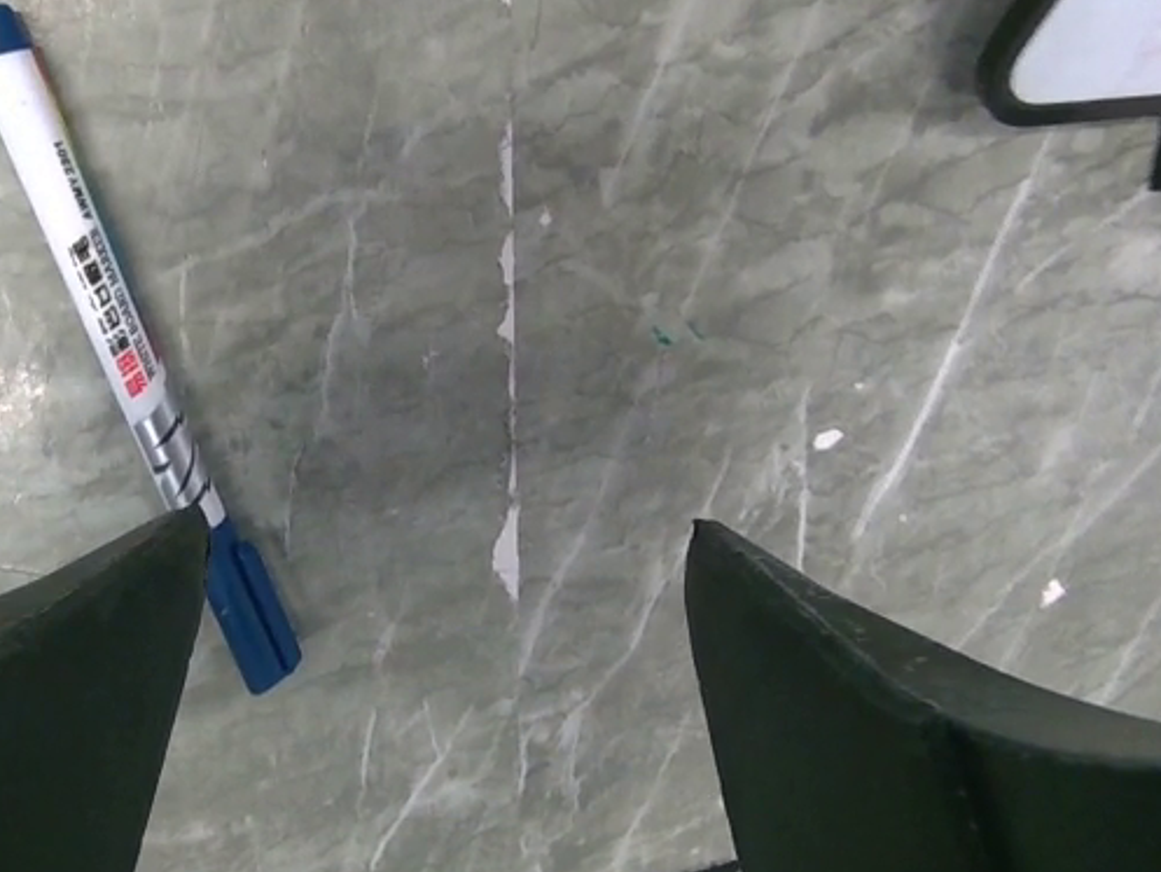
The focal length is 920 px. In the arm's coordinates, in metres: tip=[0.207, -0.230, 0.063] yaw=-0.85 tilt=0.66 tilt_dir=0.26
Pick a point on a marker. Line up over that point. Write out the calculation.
Marker: at (3, 59)
Going straight down, the gripper lands at: (375, 437)
Offset right in the picture ~ -0.063 m
Offset up in the picture ~ 0.074 m
Picture right, in the arm's axes = (cos(yaw), sin(yaw)) = (cos(-0.85), sin(-0.85)) = (0.660, -0.751)
Picture up, in the arm's axes = (-sin(yaw), cos(yaw)) = (0.751, 0.660)
Move = offset right * picture right + offset up * picture up = -0.063 * (0.660, -0.751) + 0.074 * (0.751, 0.660) = (0.014, 0.096) m
Goal = tip + move = (0.207, -0.230) + (0.014, 0.096) = (0.221, -0.134) m
Distance to move = sqrt(0.014**2 + 0.096**2) = 0.097 m
Lined up before the move (within 0.02 m)? 0.097 >= 0.02, so no
